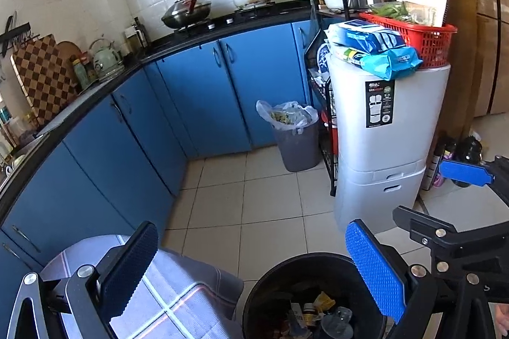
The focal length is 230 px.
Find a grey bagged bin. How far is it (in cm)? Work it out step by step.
Position in the image: (300, 151)
Endpoints: (279, 150), (318, 144)
Apparent size = sqrt((318 - 279)^2 + (150 - 144)^2) = 39 px
Actual size ≈ 20.7 cm
Distance = focal length * actual size / apparent size = 230 * 20.7 / 39 = 122.1 cm
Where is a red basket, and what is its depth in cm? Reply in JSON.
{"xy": [421, 38], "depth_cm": 35.0}
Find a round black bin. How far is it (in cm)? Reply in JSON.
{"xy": [300, 278], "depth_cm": 39.5}
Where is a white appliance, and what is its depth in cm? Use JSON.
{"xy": [386, 121], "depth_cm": 52.1}
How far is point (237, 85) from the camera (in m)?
1.194
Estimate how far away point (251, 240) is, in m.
1.012
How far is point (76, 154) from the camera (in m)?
0.633
